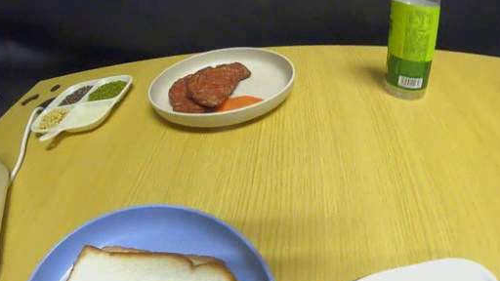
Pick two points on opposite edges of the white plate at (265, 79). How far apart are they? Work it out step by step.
Physical size ≈ 20.7 cm
Edge pixels: (148, 100), (294, 77)
Apparent size = √((294 − 148)² + (100 − 77)²) = 148 px
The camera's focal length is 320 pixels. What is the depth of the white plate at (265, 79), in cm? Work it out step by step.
Distance from the camera = focal length × physical size ÷ apparent size = 320 × 20.7 ÷ 148 = 44.8 cm
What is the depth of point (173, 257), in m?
0.198
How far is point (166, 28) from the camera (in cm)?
55.9
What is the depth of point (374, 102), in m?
0.383
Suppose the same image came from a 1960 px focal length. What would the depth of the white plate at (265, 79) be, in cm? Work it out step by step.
Distance from the camera = focal length × physical size ÷ apparent size = 1960 × 20.7 ÷ 148 = 274.1 cm
